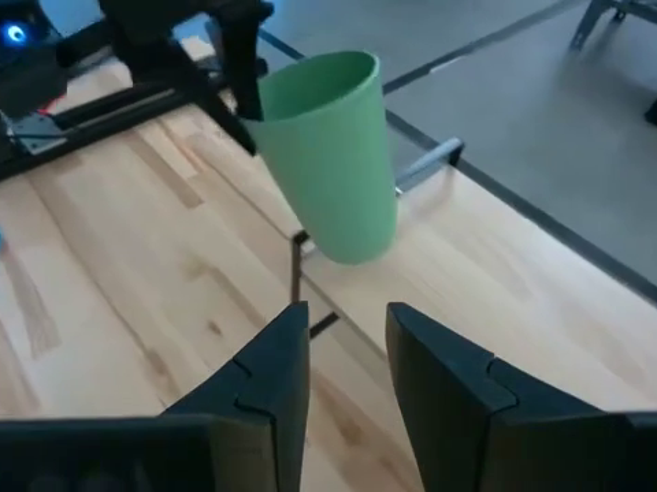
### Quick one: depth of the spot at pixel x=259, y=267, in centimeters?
About 53.8 centimeters.

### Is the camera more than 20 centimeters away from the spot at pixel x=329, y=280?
Yes.

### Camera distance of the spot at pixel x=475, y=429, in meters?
About 0.066 meters.

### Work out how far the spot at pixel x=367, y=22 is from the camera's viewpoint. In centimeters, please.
About 265.9 centimeters.

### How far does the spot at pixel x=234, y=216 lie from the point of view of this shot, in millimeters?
About 585 millimeters.

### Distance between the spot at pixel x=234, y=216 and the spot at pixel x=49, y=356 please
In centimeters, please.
About 26.2 centimeters.

